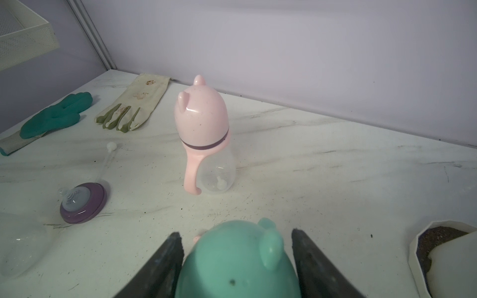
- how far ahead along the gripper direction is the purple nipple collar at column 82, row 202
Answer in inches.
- 5.8 in
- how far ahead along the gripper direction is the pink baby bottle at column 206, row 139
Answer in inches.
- 4.7 in
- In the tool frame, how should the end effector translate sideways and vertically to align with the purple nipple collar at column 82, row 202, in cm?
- left: 26.0 cm and down: 11.9 cm
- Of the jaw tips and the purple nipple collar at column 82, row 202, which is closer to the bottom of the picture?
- the jaw tips
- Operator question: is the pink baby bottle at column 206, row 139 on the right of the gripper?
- no
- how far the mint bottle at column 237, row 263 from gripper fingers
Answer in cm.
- 2.6 cm
